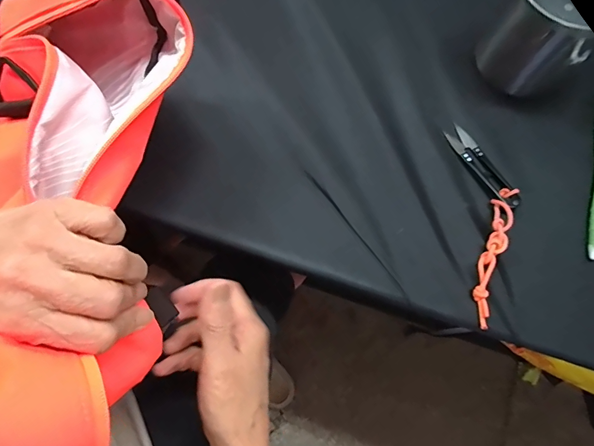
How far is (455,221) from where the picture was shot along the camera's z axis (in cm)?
35.8

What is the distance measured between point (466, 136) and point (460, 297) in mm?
160

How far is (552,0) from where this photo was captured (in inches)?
13.79

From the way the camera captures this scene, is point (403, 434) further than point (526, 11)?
Yes

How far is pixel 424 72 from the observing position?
0.443 m

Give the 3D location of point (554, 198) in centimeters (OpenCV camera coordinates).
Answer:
(24.9, -2.3, 36.6)

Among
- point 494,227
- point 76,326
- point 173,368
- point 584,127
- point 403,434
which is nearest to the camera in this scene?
point 76,326

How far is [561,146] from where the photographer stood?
382 mm

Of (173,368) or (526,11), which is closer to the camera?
(173,368)

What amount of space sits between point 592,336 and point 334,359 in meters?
0.770

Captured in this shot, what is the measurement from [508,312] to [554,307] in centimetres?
4.2

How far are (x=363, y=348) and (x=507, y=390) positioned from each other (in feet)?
1.254

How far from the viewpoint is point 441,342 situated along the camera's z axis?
1009mm

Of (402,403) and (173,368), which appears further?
(402,403)

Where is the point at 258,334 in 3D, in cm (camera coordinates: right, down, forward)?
(-3.0, 8.6, 28.3)

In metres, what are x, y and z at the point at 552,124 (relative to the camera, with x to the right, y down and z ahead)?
(0.263, -0.101, 0.391)

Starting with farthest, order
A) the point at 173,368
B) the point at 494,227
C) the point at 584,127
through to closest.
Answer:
the point at 584,127 > the point at 494,227 > the point at 173,368

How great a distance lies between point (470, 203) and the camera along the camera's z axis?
357 millimetres

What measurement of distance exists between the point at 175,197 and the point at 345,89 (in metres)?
0.261

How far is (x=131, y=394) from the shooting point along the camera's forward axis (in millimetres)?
361

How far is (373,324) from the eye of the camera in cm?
104.3

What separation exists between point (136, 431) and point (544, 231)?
0.430m

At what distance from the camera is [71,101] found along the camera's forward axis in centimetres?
26.5
